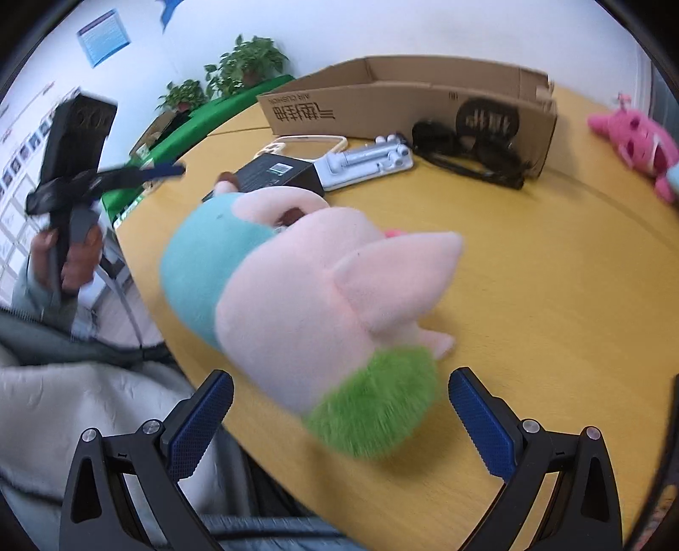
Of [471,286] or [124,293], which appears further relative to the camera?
[124,293]

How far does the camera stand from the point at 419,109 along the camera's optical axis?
235 millimetres

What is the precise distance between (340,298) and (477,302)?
4.55 inches

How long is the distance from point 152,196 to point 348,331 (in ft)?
2.206

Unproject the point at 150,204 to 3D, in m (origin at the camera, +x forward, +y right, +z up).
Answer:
(0.470, -0.447, 0.213)

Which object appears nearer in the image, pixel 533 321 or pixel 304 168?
pixel 533 321

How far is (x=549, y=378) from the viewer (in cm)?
12.1

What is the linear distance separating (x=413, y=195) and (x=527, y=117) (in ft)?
0.513

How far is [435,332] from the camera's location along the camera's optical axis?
0.502 feet

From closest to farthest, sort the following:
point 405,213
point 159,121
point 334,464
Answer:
point 334,464 → point 405,213 → point 159,121

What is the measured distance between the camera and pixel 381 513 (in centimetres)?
11.0

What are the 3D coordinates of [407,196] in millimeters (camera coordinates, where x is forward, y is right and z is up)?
(238, 67, 97)

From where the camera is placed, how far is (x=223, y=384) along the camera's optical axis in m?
0.098

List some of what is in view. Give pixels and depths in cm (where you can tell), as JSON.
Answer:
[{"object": "pink plush", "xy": [636, 140]}, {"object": "plush pig", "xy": [305, 297], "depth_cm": 9.7}]

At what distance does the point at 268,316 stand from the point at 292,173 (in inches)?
7.28

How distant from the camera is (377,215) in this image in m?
0.232

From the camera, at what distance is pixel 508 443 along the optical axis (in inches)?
2.24

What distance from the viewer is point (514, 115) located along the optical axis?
168mm
